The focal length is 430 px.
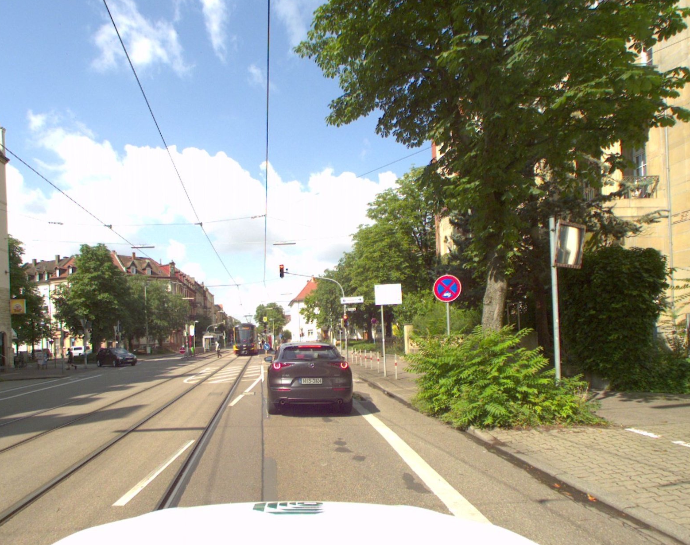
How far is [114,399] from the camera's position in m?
11.1

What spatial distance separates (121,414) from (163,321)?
5848 cm

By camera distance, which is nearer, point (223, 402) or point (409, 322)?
point (223, 402)

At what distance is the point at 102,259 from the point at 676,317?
49270 mm

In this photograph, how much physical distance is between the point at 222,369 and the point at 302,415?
15.9 m

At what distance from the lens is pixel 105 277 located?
4454 centimetres

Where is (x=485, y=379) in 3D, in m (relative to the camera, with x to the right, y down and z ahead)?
(2.36, 1.86, 7.68)

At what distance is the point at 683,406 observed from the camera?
26.8 ft

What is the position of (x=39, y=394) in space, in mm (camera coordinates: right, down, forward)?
(-11496, 4406, 14118)

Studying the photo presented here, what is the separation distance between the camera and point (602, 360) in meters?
10.4

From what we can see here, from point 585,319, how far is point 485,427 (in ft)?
15.8

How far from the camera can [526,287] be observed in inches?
594

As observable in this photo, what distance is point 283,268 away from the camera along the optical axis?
28.3m

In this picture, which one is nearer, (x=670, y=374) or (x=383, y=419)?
(x=383, y=419)

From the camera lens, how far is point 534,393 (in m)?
7.78

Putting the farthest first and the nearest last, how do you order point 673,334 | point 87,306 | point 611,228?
1. point 87,306
2. point 673,334
3. point 611,228

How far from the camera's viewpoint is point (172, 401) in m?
10.5

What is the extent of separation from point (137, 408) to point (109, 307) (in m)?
40.9

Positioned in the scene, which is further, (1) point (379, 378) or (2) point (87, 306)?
(2) point (87, 306)

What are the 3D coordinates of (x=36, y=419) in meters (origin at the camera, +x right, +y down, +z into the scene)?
(-6.73, 3.10, 8.13)

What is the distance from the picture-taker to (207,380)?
53.2 ft

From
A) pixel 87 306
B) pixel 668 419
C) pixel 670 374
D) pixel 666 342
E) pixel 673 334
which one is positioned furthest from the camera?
pixel 87 306

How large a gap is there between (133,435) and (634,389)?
34.3 feet
